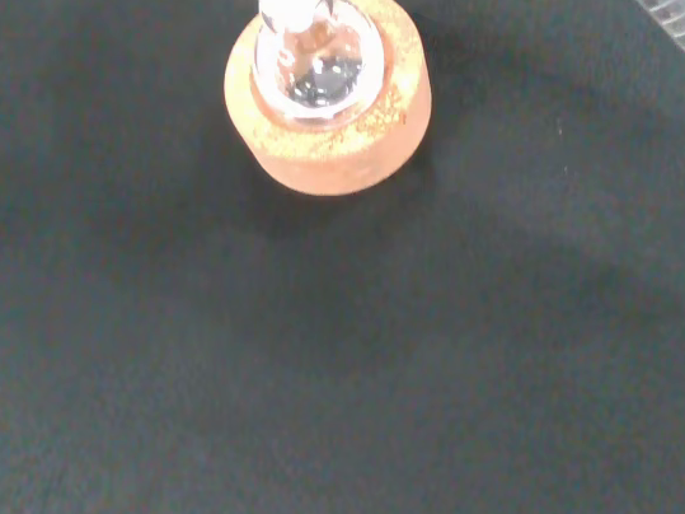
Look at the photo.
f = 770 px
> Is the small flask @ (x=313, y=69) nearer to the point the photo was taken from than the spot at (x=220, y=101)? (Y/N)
Y
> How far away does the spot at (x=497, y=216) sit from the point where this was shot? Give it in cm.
30
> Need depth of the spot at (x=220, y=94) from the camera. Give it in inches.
14
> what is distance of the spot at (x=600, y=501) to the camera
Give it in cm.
26
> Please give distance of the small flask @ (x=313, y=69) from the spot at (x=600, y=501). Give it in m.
0.18
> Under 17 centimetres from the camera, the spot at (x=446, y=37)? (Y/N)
N
